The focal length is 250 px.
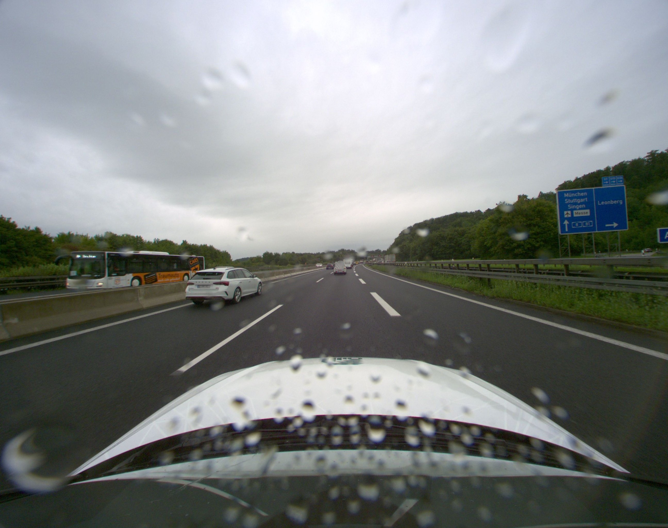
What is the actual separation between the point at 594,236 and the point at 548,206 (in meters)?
40.6

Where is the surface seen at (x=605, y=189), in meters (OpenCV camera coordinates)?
(24.55, -6.61, 23.02)

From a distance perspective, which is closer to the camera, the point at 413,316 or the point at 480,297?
the point at 413,316

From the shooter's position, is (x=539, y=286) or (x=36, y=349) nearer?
(x=36, y=349)

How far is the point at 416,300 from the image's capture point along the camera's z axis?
10.2m

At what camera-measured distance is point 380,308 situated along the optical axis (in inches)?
332

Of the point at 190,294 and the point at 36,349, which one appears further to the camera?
the point at 190,294

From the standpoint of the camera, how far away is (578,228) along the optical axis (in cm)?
2316

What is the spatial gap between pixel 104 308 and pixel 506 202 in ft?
190

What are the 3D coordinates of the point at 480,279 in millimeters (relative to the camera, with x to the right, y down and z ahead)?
(7702, 900, 13556)

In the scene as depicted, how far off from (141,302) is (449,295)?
12.4 metres

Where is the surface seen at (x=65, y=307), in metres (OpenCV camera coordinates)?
(-7.28, 1.18, 6.66)

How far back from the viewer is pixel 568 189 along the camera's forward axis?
23279 millimetres

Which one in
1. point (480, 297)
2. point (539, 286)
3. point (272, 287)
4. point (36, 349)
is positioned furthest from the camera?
point (272, 287)

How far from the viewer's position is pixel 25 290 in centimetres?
1840

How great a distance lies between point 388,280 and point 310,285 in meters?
8.13

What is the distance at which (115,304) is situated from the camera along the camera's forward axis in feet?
26.7

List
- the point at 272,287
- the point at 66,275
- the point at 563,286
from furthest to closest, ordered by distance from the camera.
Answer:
1. the point at 66,275
2. the point at 272,287
3. the point at 563,286

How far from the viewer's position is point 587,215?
2310cm

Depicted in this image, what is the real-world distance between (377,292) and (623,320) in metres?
8.64

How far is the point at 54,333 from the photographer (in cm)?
596

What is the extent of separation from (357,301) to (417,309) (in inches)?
100

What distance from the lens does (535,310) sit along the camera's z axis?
7921mm
